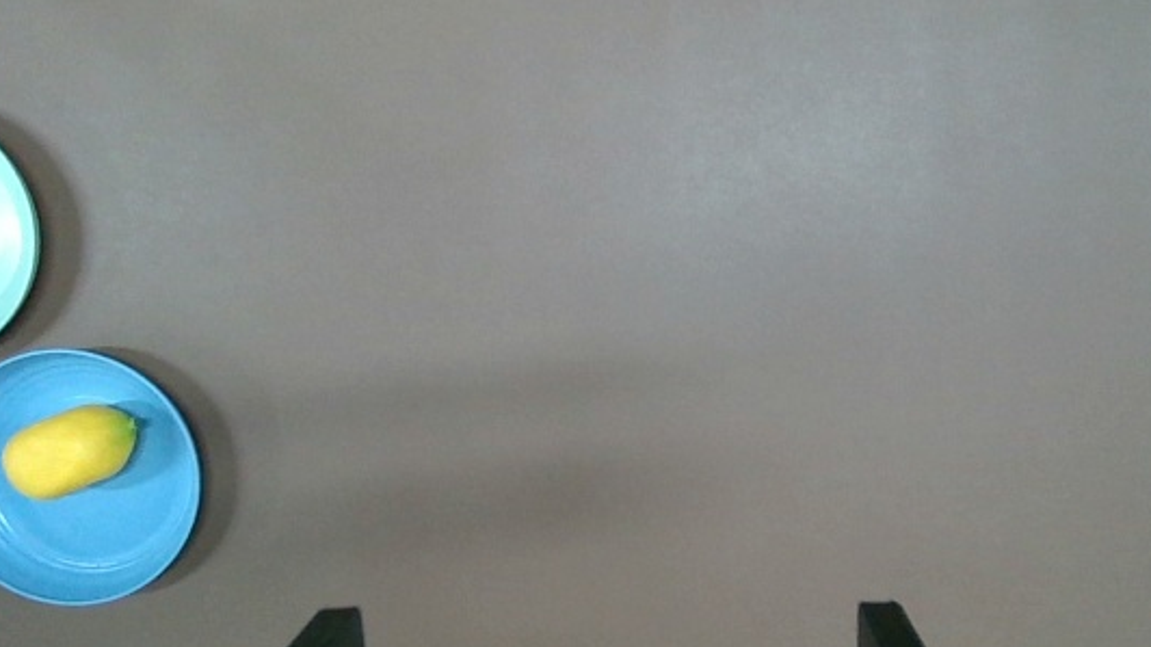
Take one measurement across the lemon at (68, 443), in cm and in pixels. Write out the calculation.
Real size: about 5.3 cm
Endpoints: (58, 416), (84, 485)
Size in the image = sqrt((84 - 58)^2 + (485 - 416)^2) = 74 px
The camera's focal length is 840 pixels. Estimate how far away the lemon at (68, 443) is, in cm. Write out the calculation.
Distance = focal length * real size / size in the image = 840 * 5.3 / 74 = 60.2 cm
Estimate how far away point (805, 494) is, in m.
0.644
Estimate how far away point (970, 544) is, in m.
0.646
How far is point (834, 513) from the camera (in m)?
0.645
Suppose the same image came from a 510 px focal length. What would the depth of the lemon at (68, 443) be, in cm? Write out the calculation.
Distance = focal length * real size / size in the image = 510 * 5.3 / 74 = 36.5 cm
